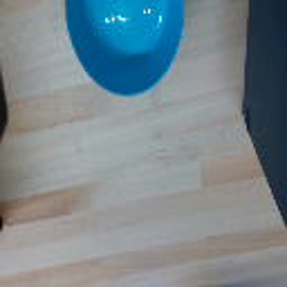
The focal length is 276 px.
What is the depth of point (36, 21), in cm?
32.6
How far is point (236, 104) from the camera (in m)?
0.36
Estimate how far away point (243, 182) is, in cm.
39.9
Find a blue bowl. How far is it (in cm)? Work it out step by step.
Location: (124, 39)
Edge pixels: (75, 48), (175, 48)
Span in pixels = 175 − 75 = 100 px
True span ≈ 11.3 cm
Distance = focal length × true span ÷ span in pixels = 276 × 11.3 ÷ 100 = 31.2 cm
